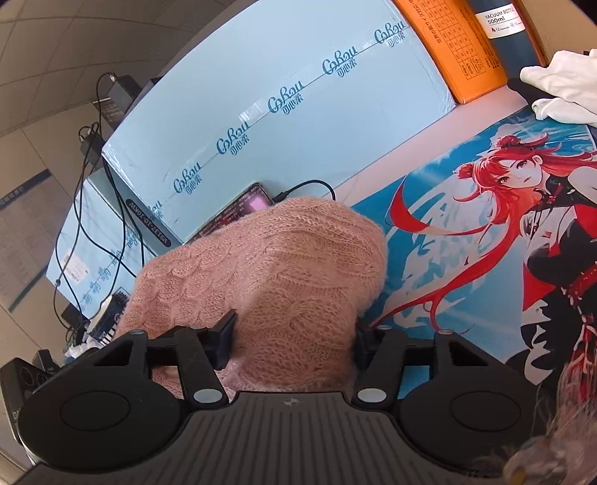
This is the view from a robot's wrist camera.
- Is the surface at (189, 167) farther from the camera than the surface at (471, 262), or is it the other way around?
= surface at (189, 167)
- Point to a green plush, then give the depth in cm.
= no green plush in view
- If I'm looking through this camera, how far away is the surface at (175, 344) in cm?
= 8.2
